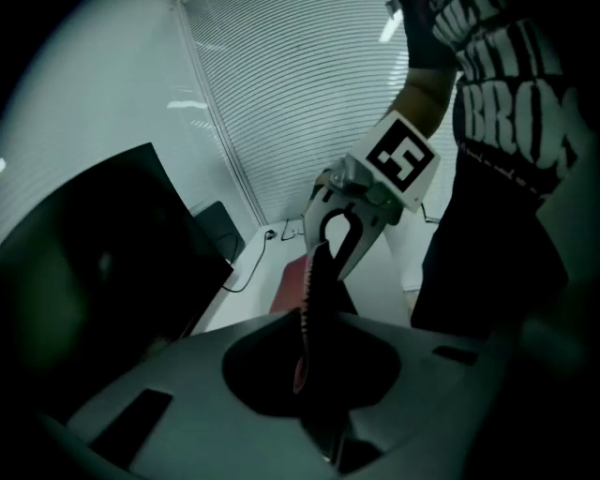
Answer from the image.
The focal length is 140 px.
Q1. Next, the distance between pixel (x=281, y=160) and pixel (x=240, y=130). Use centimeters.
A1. About 25.6 cm.

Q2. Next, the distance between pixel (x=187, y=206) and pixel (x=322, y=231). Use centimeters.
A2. About 51.9 cm.

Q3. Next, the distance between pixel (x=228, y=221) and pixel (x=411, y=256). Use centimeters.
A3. About 105.9 cm.

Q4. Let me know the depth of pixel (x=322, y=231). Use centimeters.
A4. Close to 16.8 cm.

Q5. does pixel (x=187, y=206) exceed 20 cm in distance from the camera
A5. yes

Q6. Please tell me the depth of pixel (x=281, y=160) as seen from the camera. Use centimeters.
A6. The depth is 61.4 cm.

